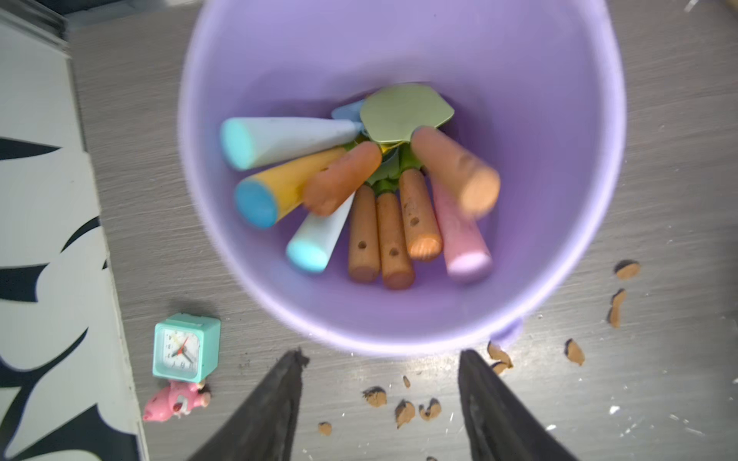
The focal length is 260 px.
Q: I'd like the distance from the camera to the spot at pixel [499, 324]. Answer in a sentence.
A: The estimated depth of the spot at pixel [499, 324] from the camera is 4.8 inches.
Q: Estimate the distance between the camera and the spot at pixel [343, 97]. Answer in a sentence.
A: The z-distance from the camera to the spot at pixel [343, 97] is 8.7 inches.
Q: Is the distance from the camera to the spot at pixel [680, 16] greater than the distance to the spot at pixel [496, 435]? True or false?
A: true
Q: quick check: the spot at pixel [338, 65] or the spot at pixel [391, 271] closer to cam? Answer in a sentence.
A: Of the spot at pixel [338, 65] and the spot at pixel [391, 271], the lower depth value goes to the spot at pixel [391, 271].
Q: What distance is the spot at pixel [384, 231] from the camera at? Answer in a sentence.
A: In camera coordinates, the spot at pixel [384, 231] has a depth of 7.4 inches.
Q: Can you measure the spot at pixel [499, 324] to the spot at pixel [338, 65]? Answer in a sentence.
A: A straight line from the spot at pixel [499, 324] to the spot at pixel [338, 65] would be 7.6 inches long.
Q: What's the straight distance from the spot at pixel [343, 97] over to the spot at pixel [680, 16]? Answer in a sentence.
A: The estimated distance from the spot at pixel [680, 16] to the spot at pixel [343, 97] is 14.7 inches.
